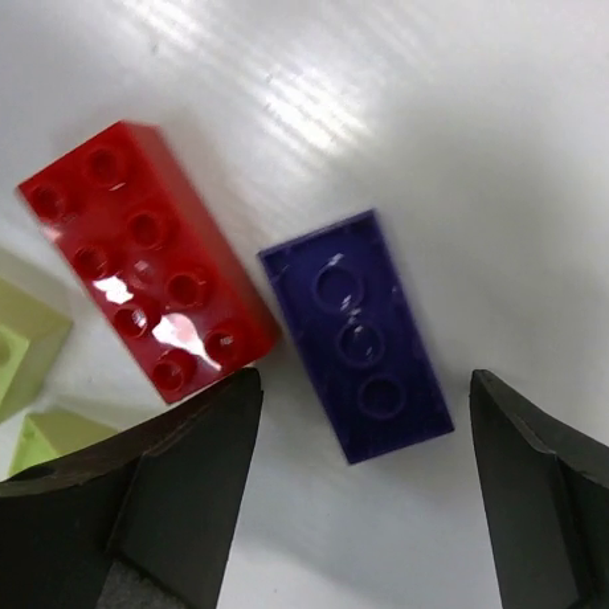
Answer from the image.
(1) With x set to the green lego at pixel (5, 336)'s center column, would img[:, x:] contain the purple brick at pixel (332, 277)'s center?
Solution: yes
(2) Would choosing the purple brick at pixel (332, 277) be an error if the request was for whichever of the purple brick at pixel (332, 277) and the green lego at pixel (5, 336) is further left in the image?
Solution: yes
